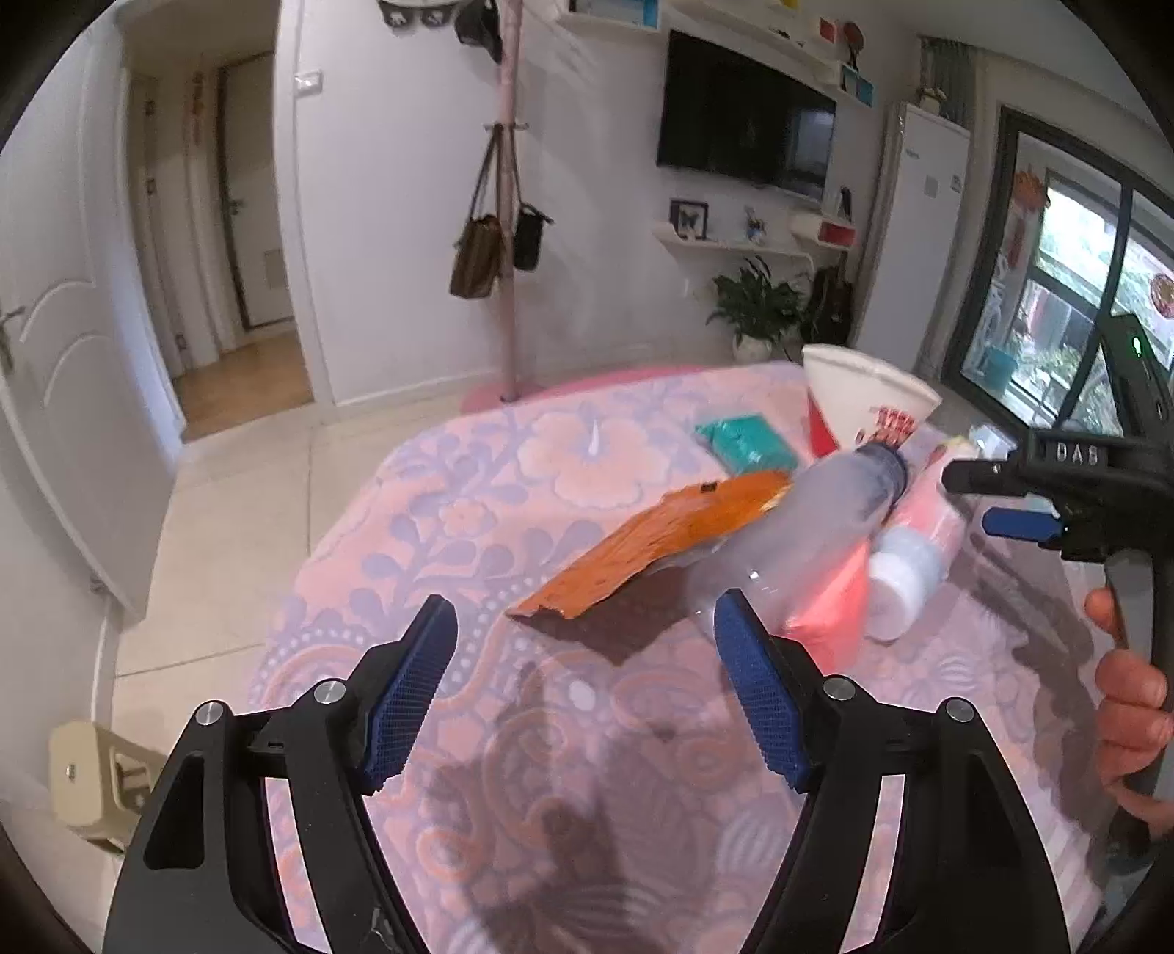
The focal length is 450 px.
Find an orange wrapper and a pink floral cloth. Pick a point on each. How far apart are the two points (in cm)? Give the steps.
Orange wrapper: at (661, 544), depth ≈ 15.4 cm
Pink floral cloth: at (514, 734), depth ≈ 15.2 cm
Offset in the image plane ≈ 9.2 cm
Depth offset = 15.4 − 15.2 = 0.2 cm
Straight-line distance = √(offset in the image plane² + depth offset²) = √(9.2² + 0.2²) = 9.2 cm
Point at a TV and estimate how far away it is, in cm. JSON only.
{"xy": [742, 140], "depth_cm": 144.8}
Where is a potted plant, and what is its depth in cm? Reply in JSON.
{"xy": [756, 309], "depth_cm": 186.0}
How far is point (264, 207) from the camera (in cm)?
194.4
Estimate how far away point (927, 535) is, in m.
0.177
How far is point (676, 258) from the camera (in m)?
1.799
